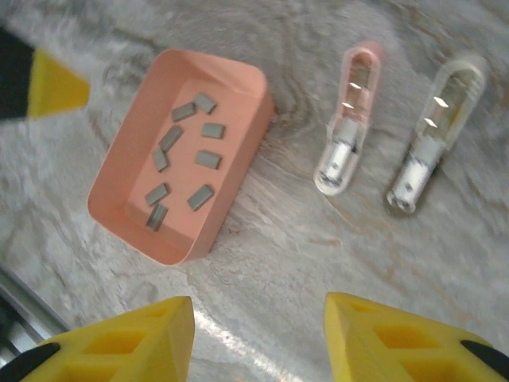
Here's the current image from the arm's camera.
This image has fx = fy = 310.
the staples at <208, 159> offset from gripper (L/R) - 1.8 in to the left.
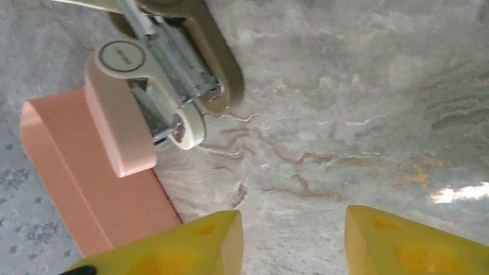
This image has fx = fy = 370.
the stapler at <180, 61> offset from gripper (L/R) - 1.7 in to the left.
